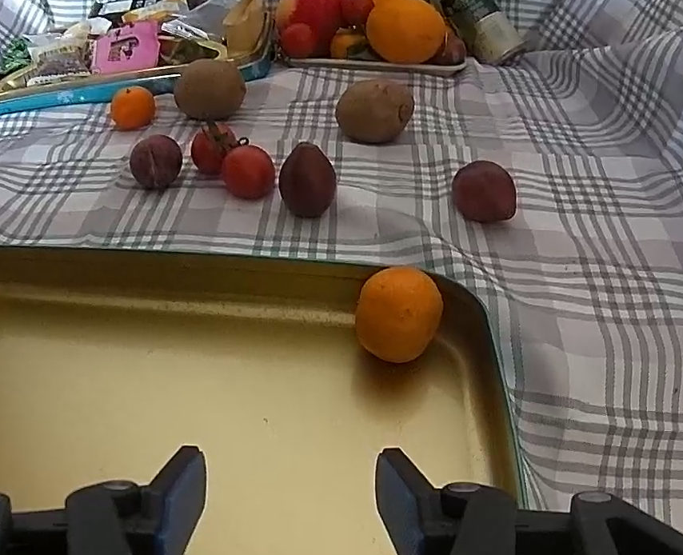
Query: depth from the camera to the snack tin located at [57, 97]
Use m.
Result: 0.503 meters
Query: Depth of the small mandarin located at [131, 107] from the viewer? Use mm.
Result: 463 millimeters
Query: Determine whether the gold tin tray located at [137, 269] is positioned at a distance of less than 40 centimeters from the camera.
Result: yes
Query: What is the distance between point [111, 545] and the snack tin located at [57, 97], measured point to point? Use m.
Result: 0.534 meters
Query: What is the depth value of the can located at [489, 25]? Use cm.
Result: 58.6 centimeters
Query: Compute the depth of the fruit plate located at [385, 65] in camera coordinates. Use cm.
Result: 53.8 centimeters
